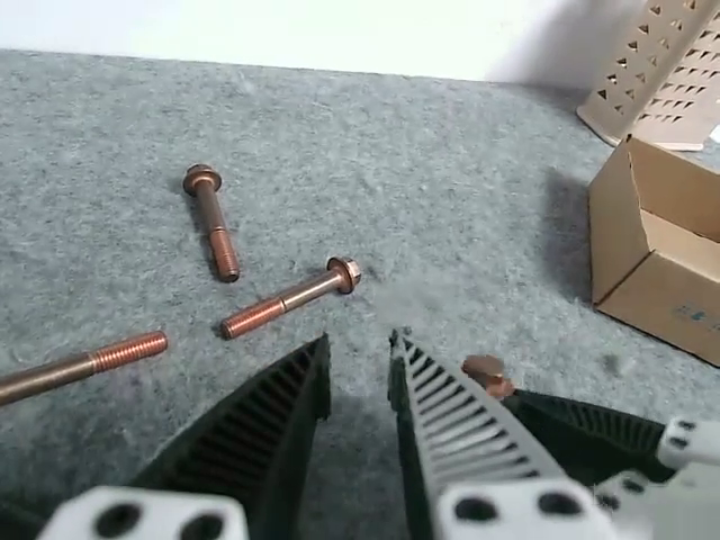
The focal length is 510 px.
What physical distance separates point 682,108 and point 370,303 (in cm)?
40.7

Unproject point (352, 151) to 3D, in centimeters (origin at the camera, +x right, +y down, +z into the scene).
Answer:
(-0.4, -8.4, 36.0)

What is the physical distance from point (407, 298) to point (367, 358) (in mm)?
49

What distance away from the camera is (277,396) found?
4.30 inches

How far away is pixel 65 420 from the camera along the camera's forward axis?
0.184m

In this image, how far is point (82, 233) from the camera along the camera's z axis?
0.245 metres

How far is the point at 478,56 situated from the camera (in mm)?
493

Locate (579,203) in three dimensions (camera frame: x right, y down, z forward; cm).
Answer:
(17.2, -5.2, 39.6)

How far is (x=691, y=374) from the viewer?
0.292m

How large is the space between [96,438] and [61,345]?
0.044 m

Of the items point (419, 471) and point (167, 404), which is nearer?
point (419, 471)

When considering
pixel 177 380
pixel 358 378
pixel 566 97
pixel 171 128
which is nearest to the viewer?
pixel 177 380

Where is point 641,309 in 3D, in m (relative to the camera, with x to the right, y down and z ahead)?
(0.165, 0.024, 0.297)

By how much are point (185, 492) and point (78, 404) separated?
0.133m

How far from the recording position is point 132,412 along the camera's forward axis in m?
0.192

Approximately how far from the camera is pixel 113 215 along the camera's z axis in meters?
0.258

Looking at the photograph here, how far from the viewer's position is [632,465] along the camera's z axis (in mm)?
145

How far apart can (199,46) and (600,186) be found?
324mm

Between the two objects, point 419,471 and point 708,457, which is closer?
point 419,471

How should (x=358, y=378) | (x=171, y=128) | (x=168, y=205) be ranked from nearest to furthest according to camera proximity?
(x=358, y=378)
(x=168, y=205)
(x=171, y=128)

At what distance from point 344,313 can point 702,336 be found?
0.210 metres

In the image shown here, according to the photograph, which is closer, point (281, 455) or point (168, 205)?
point (281, 455)

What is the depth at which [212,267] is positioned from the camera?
0.252m
